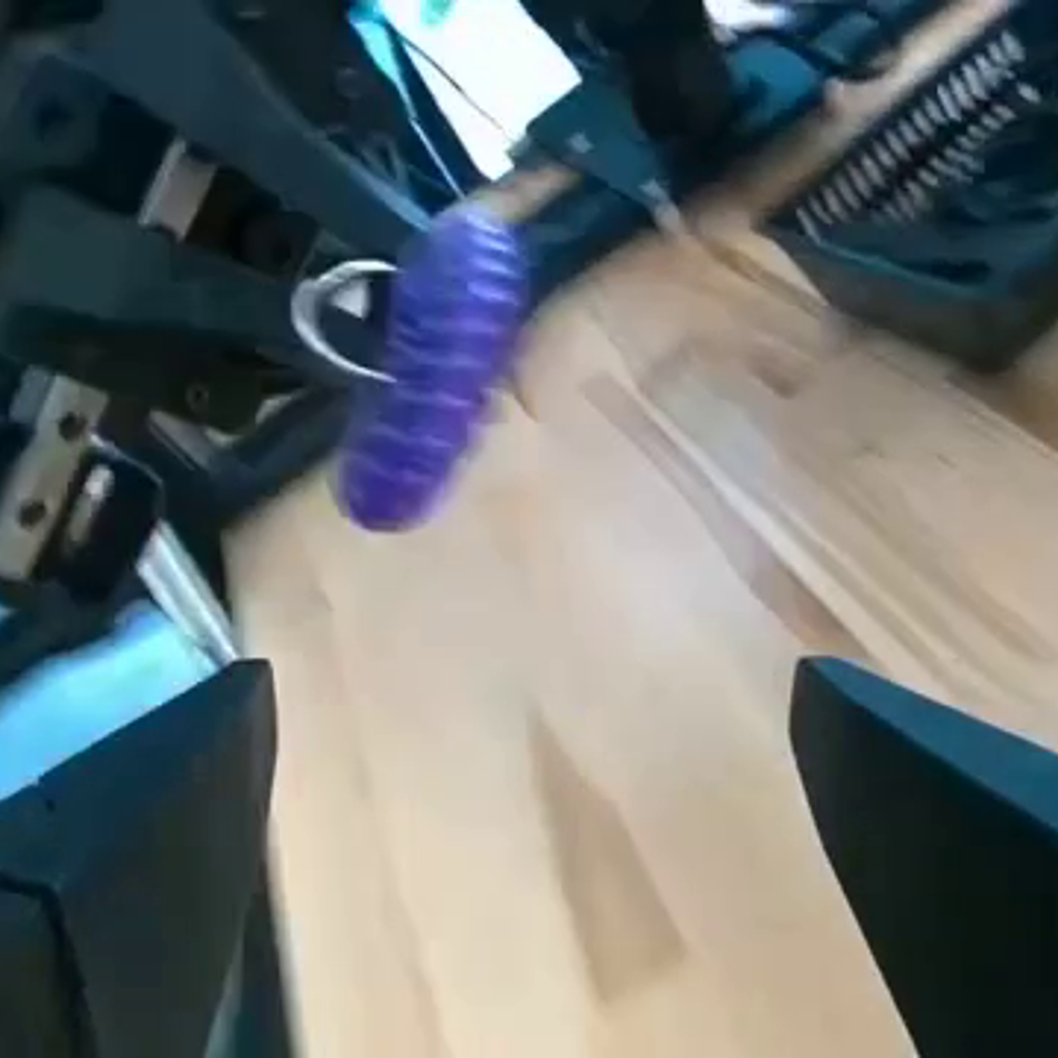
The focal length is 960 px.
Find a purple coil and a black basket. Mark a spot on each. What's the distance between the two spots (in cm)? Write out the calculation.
Purple coil: pixel (459, 292), depth ≈ 12.0 cm
Black basket: pixel (944, 133), depth ≈ 38.9 cm
Gap in the image plane ≈ 23.8 cm
Depth gap = 38.9 − 12.0 = 26.9 cm
Total distance = √(gap in the image plane² + depth gap²) = √(23.8² + 26.9²) = 35.9 cm
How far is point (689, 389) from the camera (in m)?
0.425
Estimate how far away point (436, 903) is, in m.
0.326
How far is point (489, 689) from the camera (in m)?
0.376
